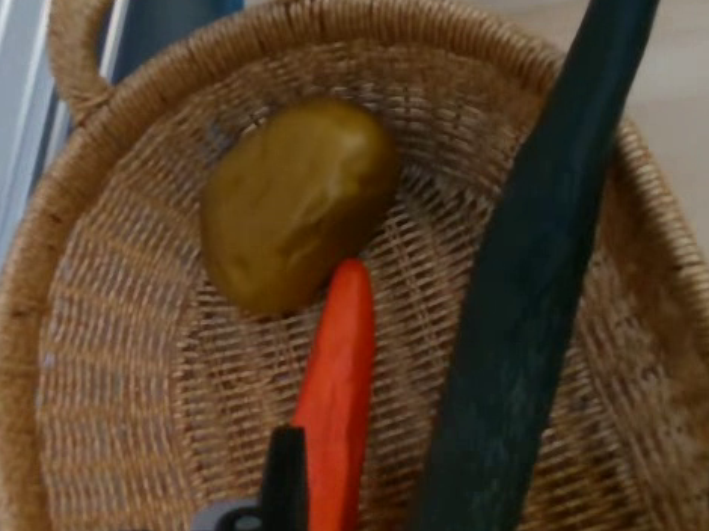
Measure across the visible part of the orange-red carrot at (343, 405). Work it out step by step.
Actual size ~ 2.8 cm
Edge pixels: (300, 400), (370, 408)
Apparent size = sqrt((370 - 300)**2 + (408 - 400)**2) = 70 px
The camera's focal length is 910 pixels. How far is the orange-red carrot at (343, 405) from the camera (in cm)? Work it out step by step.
Depth = focal length * actual size / apparent size = 910 * 2.8 / 70 = 36.4 cm
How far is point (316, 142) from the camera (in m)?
0.345
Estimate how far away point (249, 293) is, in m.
0.358
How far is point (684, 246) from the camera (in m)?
0.271
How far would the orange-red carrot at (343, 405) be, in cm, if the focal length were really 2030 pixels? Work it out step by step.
Depth = focal length * actual size / apparent size = 2030 * 2.8 / 70 = 81.2 cm
